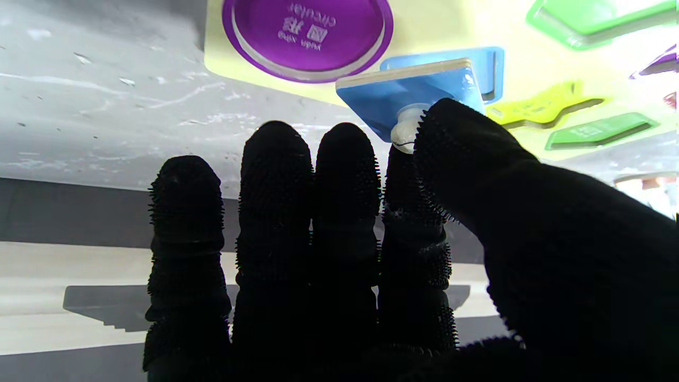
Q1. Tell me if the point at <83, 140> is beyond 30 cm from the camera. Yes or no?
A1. no

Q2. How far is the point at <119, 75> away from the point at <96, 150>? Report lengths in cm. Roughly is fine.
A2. 11 cm

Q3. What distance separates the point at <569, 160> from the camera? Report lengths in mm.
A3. 221 mm

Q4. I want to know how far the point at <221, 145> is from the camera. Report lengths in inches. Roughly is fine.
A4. 7 in

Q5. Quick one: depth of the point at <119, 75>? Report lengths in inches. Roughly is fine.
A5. 5 in

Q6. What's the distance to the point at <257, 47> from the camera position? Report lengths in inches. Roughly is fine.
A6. 4 in

